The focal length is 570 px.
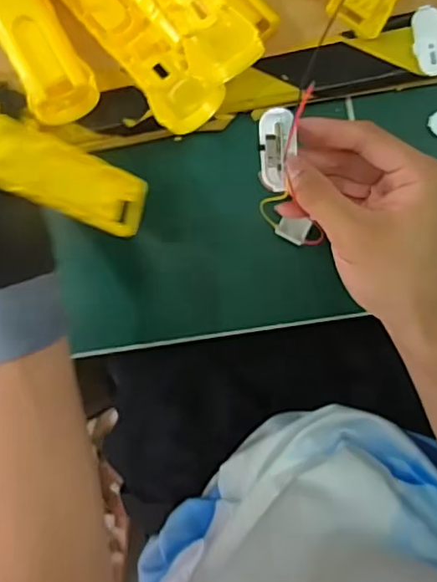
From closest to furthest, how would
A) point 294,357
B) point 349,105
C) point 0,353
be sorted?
point 0,353 < point 349,105 < point 294,357

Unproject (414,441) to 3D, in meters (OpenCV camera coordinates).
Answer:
(0.157, 0.115, 0.475)

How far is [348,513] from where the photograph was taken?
44.2cm

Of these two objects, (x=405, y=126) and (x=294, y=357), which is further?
(x=294, y=357)

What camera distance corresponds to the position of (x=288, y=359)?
21.96 inches

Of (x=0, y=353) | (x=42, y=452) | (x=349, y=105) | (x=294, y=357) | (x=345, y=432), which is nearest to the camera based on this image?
(x=0, y=353)

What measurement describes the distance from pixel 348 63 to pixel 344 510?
1.069ft

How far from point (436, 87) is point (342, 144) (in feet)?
0.500

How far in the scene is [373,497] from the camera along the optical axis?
0.454 meters

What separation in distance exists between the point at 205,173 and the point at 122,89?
90 millimetres

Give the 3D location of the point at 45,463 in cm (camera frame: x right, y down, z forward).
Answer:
(-10.5, 10.2, 37.1)

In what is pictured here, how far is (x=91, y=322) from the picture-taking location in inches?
17.56

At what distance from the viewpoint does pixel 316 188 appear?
0.977 feet

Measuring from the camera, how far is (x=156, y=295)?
45.0 cm

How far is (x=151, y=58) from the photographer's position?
0.401 metres

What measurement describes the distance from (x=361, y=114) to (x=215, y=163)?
0.116 metres

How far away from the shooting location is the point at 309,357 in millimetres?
552

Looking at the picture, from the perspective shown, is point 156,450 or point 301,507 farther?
point 156,450

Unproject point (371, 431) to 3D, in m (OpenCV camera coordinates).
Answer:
(0.125, 0.110, 0.486)

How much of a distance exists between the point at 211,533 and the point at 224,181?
0.287 m

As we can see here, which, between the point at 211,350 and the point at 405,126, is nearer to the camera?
the point at 405,126

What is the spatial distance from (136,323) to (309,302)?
132 millimetres

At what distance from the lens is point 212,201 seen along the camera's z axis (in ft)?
1.410
